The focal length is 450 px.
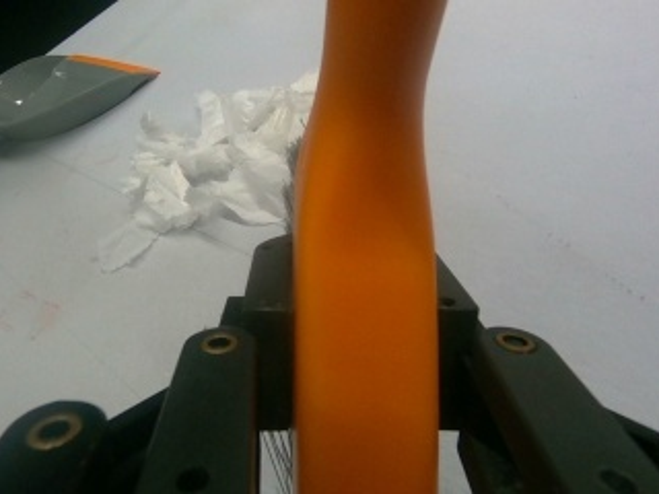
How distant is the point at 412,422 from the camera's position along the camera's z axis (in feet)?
0.223

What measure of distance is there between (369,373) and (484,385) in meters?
0.018

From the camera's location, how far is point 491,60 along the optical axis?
0.307m

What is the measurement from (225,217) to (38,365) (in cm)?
13.5

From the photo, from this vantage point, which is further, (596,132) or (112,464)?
(596,132)

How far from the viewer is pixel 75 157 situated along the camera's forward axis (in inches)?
14.44

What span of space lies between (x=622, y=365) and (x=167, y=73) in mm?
416

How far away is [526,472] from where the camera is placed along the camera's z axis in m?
0.055

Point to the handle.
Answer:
(363, 206)

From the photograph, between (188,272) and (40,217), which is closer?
(188,272)

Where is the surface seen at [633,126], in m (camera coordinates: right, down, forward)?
(0.157, -0.063, 0.242)

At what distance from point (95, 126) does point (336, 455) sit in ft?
1.341

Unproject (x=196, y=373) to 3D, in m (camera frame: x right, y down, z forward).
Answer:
(-0.019, 0.018, 0.064)

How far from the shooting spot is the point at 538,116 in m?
0.263

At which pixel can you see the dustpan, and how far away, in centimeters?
(56, 87), 45.7 centimeters

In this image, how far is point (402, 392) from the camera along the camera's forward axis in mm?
68

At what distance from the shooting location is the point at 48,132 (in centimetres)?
39.6

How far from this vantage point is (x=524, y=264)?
0.683 ft

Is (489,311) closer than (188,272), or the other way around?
(489,311)
